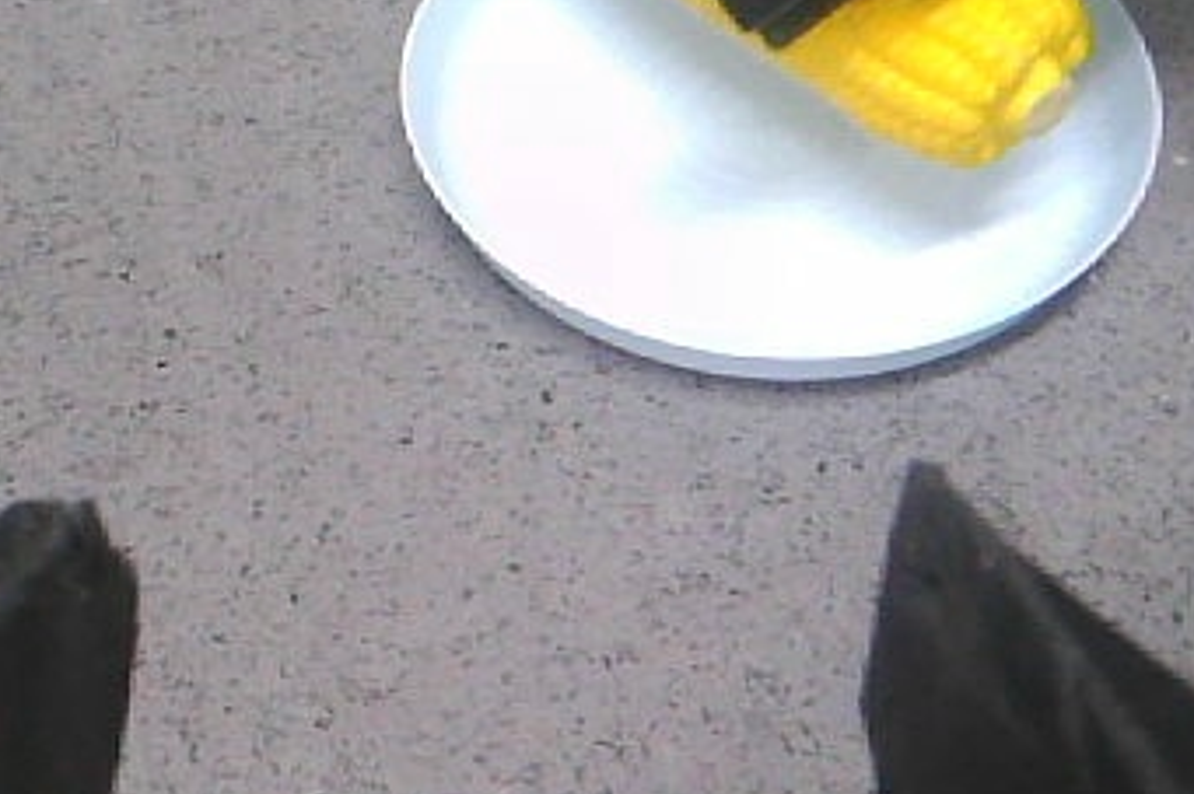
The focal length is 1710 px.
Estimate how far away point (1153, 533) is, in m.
0.35
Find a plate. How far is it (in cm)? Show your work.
Pixel: (646, 173)
Edges: (408, 130), (1157, 153)
Apparent span = sqrt((1157 - 408)**2 + (153 - 130)**2) = 749 px
True span ~ 17.6 cm
Depth = focal length * true span / apparent span = 1710 * 17.6 / 749 = 40.2 cm
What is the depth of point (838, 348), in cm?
37.8
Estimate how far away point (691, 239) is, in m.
0.40
